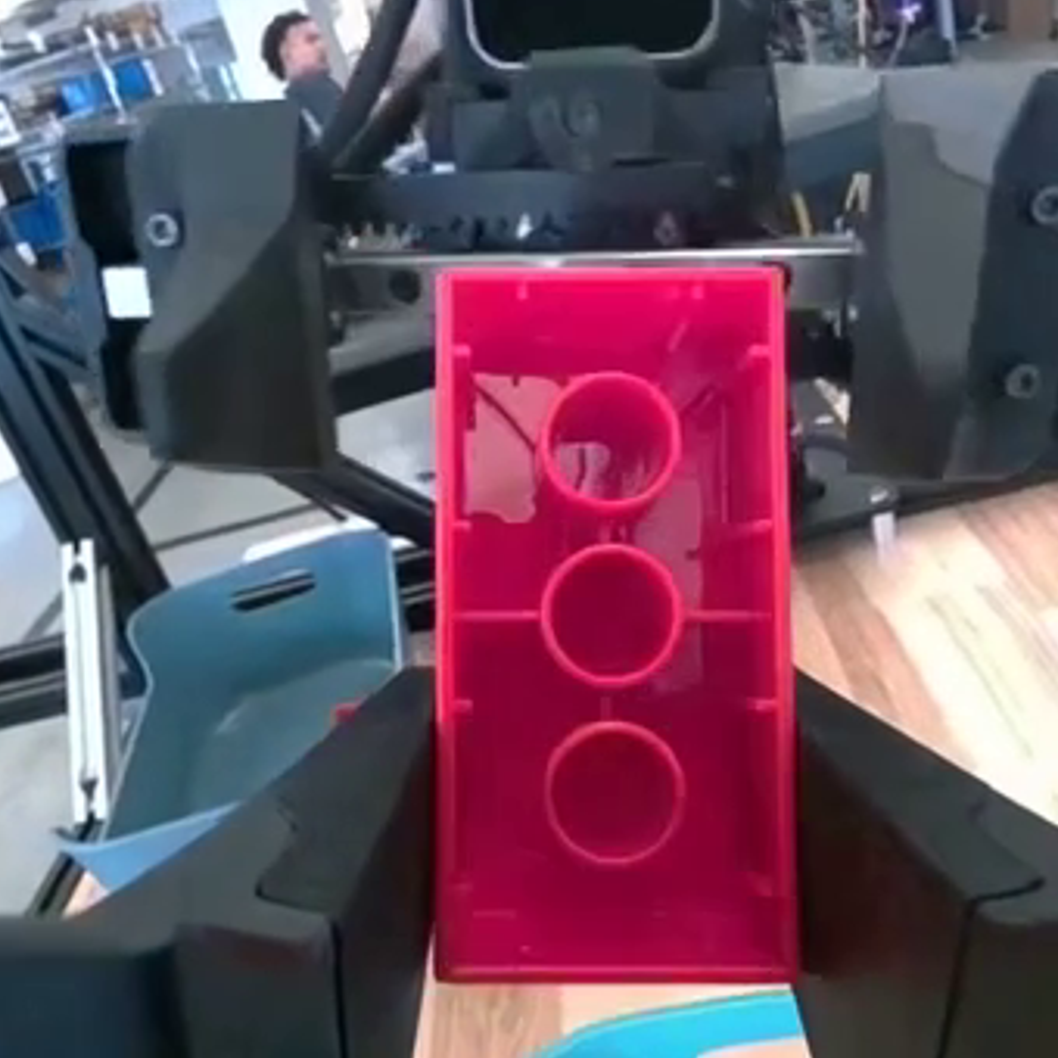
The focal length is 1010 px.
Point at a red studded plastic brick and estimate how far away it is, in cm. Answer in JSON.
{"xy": [614, 533], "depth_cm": 10.1}
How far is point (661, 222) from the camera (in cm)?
16.2
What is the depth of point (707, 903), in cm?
9.4
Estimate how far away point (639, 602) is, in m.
0.10
